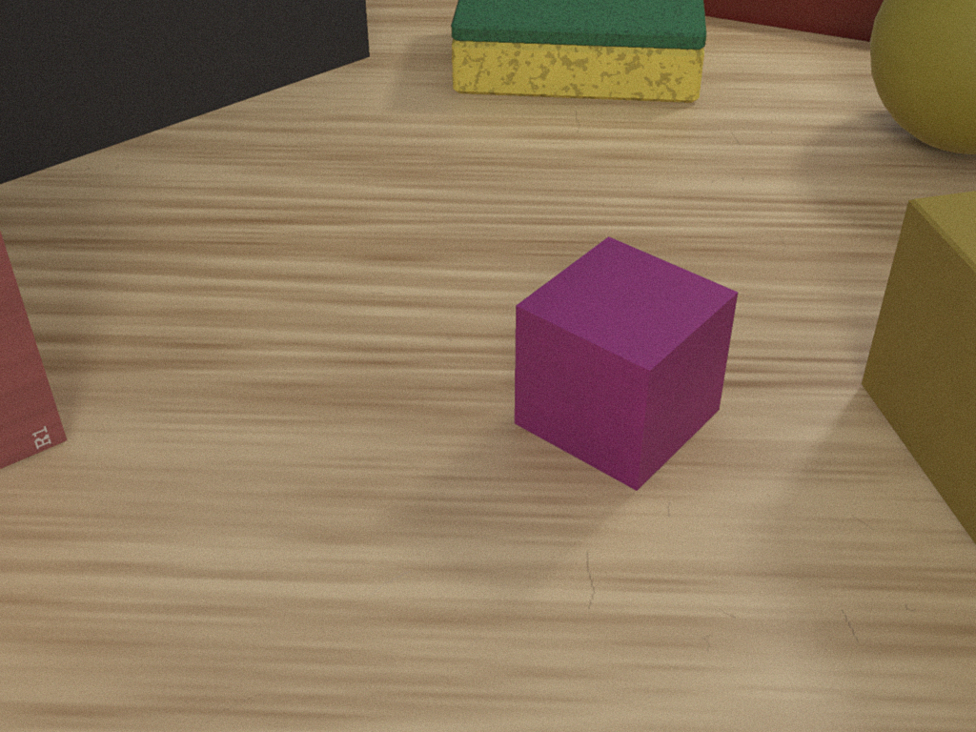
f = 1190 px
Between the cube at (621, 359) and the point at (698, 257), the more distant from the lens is the point at (698, 257).
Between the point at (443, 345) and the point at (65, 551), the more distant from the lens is the point at (443, 345).
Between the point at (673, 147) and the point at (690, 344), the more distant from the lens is the point at (673, 147).
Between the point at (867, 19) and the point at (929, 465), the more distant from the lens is the point at (867, 19).
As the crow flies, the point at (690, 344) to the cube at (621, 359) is 1.8 centimetres.
